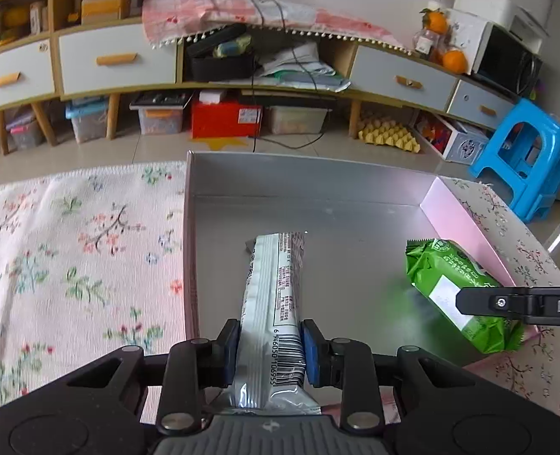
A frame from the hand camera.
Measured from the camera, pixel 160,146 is 36.3 inches away.
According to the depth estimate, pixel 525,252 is 12.6 inches from the camera.
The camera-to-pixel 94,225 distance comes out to 8.7 inches.
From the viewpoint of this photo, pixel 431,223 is 12.1 inches away.
